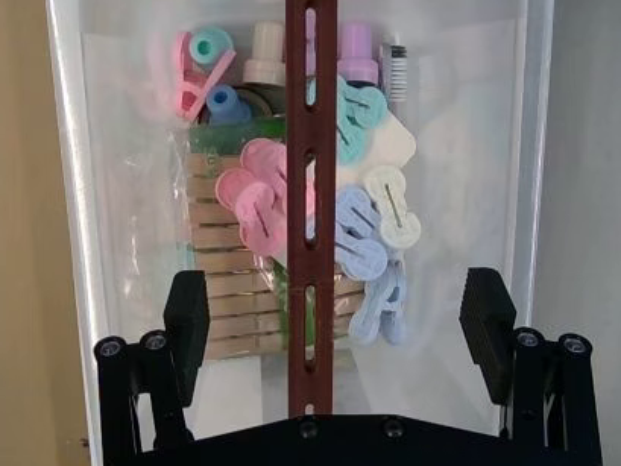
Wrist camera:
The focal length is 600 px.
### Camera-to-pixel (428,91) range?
377 millimeters

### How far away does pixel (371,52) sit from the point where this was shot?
368 millimeters

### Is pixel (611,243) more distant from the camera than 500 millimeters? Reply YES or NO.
YES

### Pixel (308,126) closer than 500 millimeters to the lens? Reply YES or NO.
YES

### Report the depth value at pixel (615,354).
1089 millimeters

